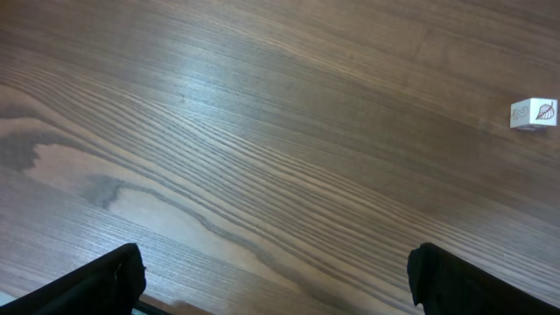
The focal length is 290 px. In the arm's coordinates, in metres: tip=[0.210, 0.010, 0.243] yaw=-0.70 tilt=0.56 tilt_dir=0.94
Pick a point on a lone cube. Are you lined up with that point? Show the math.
Lone cube: at (534, 114)
Going straight down, the gripper lands at: (288, 206)
Offset right in the image ≈ 0.279 m
Offset up in the image ≈ 0.110 m
Image right, in the arm's axes = (cos(yaw), sin(yaw)) = (cos(-0.70), sin(-0.70)) = (0.765, -0.644)
Image up, in the arm's axes = (-sin(yaw), cos(yaw)) = (0.644, 0.765)
Move = offset right × image right + offset up × image up = 0.279 × (0.765, -0.644) + 0.110 × (0.644, 0.765) = (0.284, -0.096) m
New position = tip + move = (0.210, 0.010) + (0.284, -0.096) = (0.494, -0.086) m
Length of the move = √(0.284² + (-0.096)²) = 0.300 m
Lined up (within 0.02 m)? 0.300 ≥ 0.02, so no
